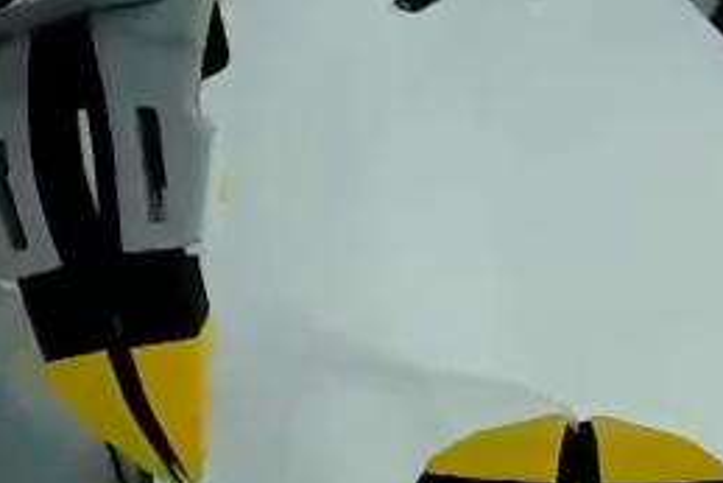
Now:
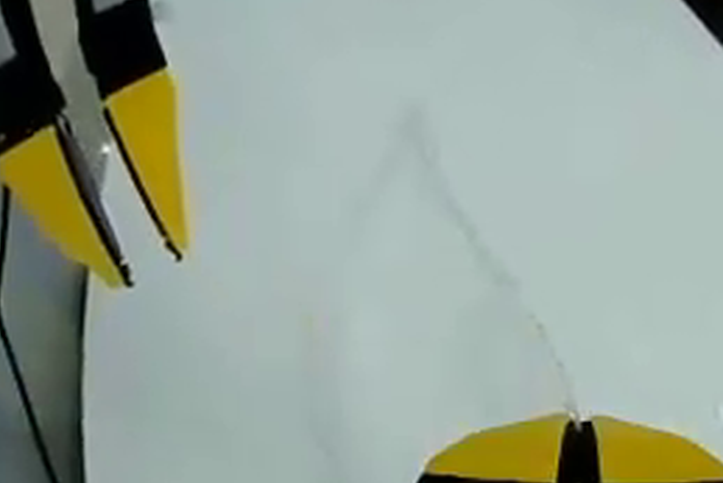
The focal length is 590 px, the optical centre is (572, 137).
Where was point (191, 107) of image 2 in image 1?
[250, 157]
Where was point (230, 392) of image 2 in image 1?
[301, 440]
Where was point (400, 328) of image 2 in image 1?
[468, 375]
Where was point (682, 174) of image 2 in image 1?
out of view
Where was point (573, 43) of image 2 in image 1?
[622, 86]
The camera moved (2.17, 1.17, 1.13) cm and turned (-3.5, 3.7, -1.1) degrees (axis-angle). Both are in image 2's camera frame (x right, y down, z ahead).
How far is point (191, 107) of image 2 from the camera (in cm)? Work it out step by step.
Same point in image 1: (250, 157)
Lens distortion: too large to triangulate
Depth by eye ~ 50.8 cm
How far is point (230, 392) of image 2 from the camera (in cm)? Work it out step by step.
Same point in image 1: (301, 440)
Lens distortion: too large to triangulate
Depth by eye ~ 34.5 cm
